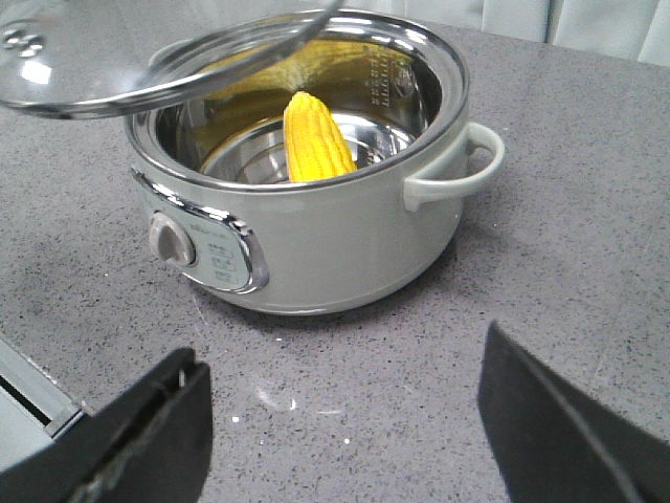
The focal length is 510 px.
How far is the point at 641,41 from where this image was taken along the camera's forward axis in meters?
0.600

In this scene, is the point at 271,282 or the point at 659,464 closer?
the point at 659,464

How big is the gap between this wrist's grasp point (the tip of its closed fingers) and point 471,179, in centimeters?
20.2

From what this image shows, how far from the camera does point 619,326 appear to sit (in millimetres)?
359

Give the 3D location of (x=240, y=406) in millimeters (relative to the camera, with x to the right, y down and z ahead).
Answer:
(-60, 110, 341)

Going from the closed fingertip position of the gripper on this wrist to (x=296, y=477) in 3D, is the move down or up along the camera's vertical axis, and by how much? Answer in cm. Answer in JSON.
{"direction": "down", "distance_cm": 10.8}

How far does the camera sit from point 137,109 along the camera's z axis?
0.291 metres

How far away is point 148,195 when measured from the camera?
328mm

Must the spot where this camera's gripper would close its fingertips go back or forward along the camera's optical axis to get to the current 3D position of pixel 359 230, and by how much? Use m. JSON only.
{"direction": "forward", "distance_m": 0.194}

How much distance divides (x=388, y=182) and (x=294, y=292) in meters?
0.098

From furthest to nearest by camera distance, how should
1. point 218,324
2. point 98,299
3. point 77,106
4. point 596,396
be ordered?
point 98,299
point 218,324
point 596,396
point 77,106

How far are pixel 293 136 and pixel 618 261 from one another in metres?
0.267

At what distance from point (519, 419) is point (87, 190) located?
51.8 centimetres

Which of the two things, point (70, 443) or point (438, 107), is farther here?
point (438, 107)

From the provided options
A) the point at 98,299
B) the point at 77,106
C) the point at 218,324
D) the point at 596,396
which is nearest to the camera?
the point at 77,106

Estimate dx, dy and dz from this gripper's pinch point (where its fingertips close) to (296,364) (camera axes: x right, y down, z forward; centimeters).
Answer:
(-2.7, 5.5, 24.3)

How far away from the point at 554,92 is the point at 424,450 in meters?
0.434

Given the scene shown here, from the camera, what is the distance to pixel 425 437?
316 mm

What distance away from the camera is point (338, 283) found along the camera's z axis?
1.101 ft

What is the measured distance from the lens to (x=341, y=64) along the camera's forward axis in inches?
17.75

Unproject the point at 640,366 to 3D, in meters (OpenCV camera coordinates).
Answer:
(0.200, 0.082, 0.337)

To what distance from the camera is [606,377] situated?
0.333m

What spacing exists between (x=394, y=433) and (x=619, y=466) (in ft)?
0.880

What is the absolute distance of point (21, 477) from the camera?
0.224 ft

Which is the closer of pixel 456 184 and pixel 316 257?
pixel 456 184

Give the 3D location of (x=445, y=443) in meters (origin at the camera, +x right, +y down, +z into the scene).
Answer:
(0.068, 0.123, 0.312)

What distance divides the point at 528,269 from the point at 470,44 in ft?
1.267
